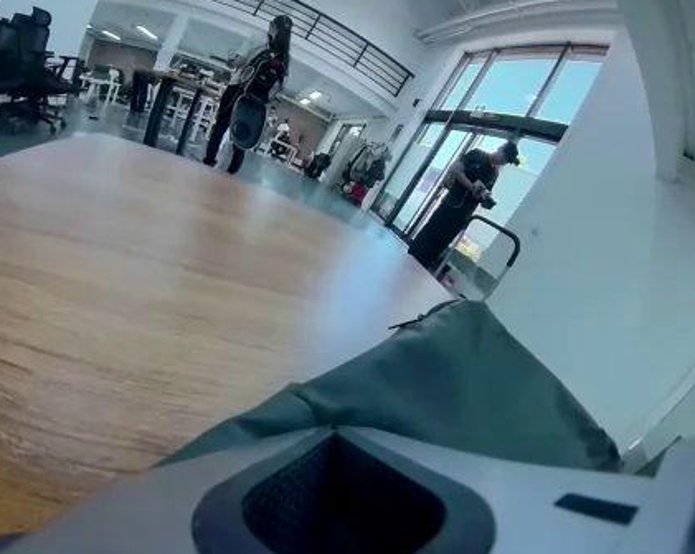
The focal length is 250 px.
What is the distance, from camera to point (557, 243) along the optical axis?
2.243m

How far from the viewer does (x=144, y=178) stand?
0.320 meters

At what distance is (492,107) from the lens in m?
3.698

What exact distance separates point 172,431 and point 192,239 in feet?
0.724

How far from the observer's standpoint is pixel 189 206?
31.9 centimetres

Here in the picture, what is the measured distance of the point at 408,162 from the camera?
17.293 ft

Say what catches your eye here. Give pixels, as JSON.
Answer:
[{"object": "grey fabric", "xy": [472, 381]}]

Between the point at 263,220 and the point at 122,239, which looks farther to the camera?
the point at 263,220

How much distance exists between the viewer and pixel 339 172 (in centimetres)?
601.8

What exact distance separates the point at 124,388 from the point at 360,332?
0.222 metres

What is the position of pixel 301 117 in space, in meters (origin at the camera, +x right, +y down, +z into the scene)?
(-1.173, -4.293, 6.069)

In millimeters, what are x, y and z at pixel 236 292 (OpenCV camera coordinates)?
(-104, 14, 221)

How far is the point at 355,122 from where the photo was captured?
618.6 centimetres

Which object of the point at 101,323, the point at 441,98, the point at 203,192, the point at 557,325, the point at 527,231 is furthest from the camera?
the point at 441,98

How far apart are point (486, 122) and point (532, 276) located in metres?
2.954

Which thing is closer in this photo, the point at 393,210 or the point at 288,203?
the point at 288,203

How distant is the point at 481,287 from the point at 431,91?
5198mm

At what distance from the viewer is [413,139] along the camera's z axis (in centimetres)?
529.7
